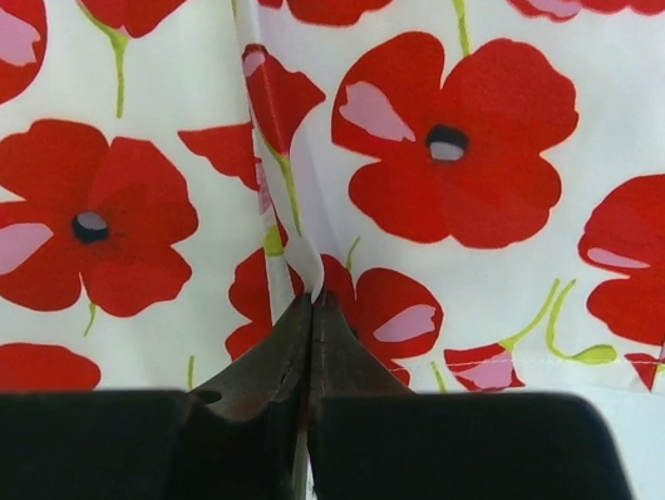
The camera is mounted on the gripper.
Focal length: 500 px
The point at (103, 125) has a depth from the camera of 0.12 meters.
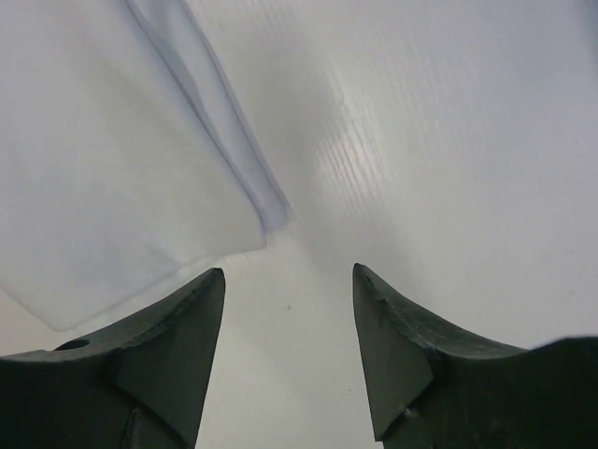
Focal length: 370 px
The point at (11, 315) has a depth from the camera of 0.24 meters.
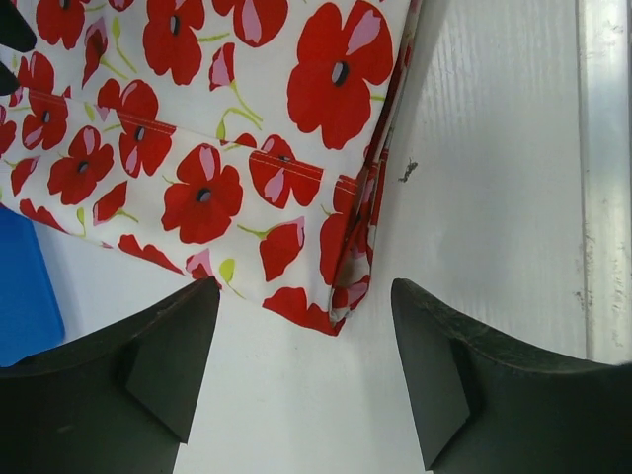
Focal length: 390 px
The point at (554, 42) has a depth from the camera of 0.15 meters.
